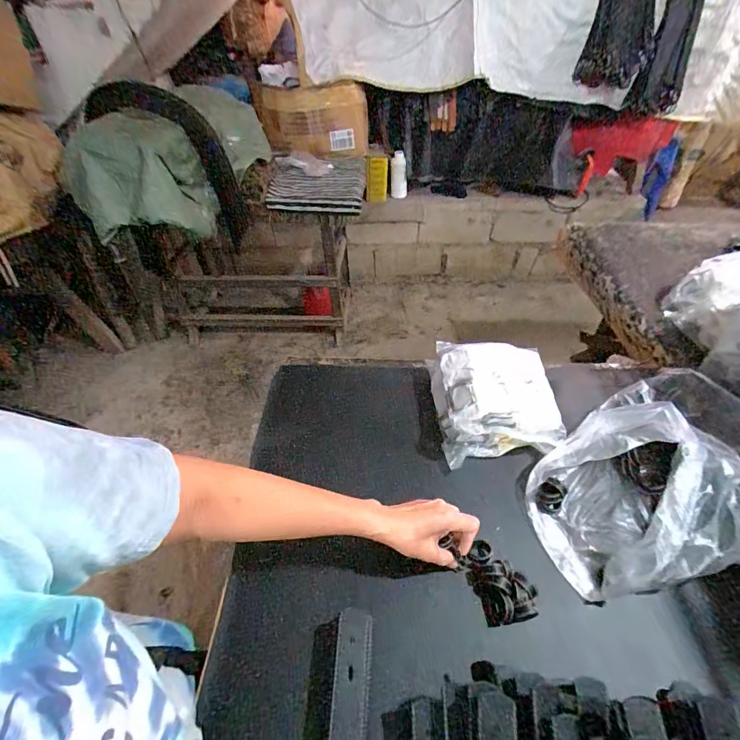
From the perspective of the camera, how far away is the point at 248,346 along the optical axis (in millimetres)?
2000

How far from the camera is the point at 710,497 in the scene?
445mm

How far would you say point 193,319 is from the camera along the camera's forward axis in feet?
6.469

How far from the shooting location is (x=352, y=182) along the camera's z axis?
149.6cm

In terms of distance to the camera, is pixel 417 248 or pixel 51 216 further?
pixel 417 248

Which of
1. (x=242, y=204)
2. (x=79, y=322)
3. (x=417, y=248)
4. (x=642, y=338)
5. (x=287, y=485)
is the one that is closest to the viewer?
(x=287, y=485)

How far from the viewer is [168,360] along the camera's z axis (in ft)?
6.298

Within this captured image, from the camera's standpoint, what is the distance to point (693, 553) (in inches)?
17.04

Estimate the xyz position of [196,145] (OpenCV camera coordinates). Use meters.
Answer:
(-0.550, -0.711, 1.185)

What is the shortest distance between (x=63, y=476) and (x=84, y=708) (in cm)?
12.4

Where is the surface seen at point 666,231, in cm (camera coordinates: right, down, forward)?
(87.5, -40.8, 110.4)

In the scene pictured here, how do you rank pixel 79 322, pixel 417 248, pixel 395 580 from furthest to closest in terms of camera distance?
1. pixel 417 248
2. pixel 79 322
3. pixel 395 580

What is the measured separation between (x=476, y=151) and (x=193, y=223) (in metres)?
1.386

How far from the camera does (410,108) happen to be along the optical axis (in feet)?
5.825

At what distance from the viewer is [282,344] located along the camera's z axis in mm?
1971

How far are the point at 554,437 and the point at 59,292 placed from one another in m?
1.854

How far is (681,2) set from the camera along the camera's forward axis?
1.628m

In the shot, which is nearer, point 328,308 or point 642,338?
point 642,338

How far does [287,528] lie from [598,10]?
233.0 centimetres

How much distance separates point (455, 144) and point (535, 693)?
2044mm

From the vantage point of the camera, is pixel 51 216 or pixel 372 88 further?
pixel 372 88

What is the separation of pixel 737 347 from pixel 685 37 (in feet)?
6.373

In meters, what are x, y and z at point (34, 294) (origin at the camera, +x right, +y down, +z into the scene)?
(-1.306, -0.294, 1.455)
